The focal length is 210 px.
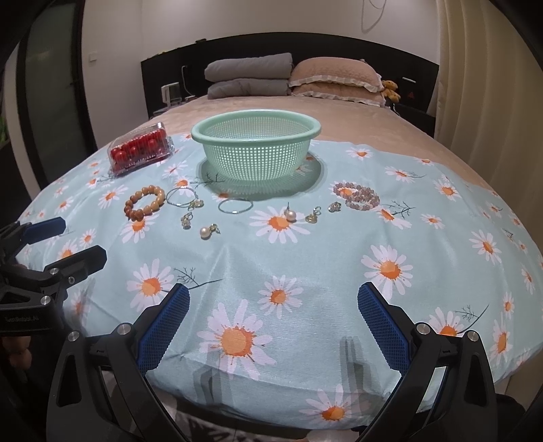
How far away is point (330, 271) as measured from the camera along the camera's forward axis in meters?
0.189

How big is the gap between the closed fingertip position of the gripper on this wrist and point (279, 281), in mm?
57

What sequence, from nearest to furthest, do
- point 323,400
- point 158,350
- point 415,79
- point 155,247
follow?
point 158,350 → point 323,400 → point 155,247 → point 415,79

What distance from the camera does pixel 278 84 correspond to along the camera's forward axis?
3.976 ft

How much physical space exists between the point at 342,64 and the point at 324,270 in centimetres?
155.0

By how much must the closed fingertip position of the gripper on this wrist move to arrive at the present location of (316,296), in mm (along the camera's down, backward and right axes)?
(24, -43, 39)

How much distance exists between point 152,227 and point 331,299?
8.74 inches

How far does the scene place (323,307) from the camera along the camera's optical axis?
165 mm

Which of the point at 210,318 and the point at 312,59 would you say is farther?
the point at 312,59

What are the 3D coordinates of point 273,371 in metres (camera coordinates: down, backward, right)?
(0.112, -0.135, 0.002)

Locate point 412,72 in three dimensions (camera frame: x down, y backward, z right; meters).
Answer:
(-1.362, -1.144, 1.263)

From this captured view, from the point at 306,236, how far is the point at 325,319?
9.2cm

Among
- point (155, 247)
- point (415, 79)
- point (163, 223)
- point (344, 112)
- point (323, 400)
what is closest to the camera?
point (323, 400)

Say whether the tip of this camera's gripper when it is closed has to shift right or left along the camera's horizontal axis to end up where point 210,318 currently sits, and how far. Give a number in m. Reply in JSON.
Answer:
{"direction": "left", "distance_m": 0.053}

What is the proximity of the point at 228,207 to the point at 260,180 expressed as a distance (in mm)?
73

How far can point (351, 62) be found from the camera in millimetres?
1089

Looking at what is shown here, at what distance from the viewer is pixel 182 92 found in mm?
1601

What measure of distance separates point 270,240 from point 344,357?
0.440 ft

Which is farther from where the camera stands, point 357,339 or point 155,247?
point 155,247

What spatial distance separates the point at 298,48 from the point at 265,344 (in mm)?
1971

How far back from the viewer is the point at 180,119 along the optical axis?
0.757 m

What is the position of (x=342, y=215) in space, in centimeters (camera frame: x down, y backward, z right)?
(-1.5, -25.3, 9.0)

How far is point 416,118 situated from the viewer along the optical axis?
47.89 inches

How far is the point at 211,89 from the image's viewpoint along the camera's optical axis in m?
1.264

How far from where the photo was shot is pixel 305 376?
0.130m

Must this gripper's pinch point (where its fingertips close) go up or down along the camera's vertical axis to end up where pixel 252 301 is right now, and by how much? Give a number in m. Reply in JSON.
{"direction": "down", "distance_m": 0.028}

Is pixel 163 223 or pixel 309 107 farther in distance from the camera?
pixel 309 107
